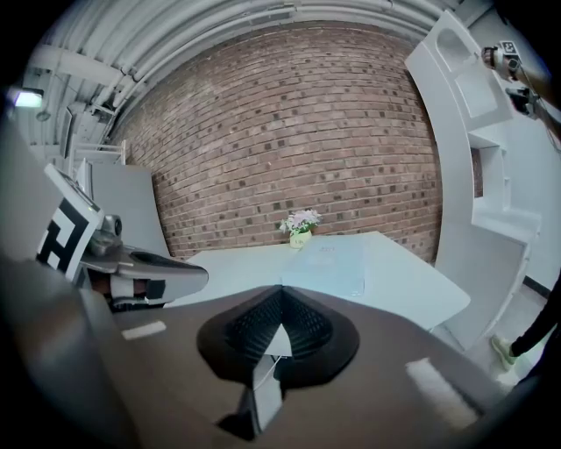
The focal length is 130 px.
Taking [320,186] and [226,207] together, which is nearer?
[320,186]

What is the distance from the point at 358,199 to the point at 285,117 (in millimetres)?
627

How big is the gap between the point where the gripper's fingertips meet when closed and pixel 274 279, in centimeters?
37.4

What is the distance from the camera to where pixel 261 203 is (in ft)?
2.496

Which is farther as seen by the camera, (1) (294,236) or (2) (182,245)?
(2) (182,245)

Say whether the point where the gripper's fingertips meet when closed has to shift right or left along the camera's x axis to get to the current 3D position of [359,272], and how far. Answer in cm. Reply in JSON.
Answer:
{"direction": "right", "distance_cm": 20.5}

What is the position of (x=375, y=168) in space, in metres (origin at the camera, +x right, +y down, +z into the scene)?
(0.524, -0.298, 0.631)

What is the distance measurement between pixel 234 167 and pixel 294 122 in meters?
0.434

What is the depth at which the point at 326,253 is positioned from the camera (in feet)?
1.463

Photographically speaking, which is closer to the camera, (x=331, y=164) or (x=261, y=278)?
(x=261, y=278)

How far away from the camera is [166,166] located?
79.4cm

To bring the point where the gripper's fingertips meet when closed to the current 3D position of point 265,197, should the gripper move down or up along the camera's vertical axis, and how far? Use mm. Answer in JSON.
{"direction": "up", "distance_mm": 190}

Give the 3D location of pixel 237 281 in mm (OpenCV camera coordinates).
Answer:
(-173, 229, 467)

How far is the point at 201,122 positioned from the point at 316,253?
106.9 centimetres

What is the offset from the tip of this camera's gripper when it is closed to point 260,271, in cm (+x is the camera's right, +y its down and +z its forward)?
(-8.4, 15.1, 40.8)

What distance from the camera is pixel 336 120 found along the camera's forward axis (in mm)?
603

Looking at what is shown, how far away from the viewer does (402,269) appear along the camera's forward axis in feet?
1.053

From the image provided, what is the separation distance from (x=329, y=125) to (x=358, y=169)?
292mm

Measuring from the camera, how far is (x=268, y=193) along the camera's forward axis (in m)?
0.744

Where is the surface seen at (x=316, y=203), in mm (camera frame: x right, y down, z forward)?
(188, -102, 719)

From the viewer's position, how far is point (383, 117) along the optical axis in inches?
21.60

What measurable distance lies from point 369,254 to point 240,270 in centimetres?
54.2

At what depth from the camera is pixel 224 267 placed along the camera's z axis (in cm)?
59.6

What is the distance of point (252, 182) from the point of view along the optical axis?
2.436ft

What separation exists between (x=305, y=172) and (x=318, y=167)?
0.078 meters

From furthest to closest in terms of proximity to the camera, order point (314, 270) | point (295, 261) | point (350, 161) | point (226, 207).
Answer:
point (226, 207), point (350, 161), point (295, 261), point (314, 270)

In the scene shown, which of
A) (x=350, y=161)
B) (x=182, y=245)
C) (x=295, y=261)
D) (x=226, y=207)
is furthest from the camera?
(x=182, y=245)
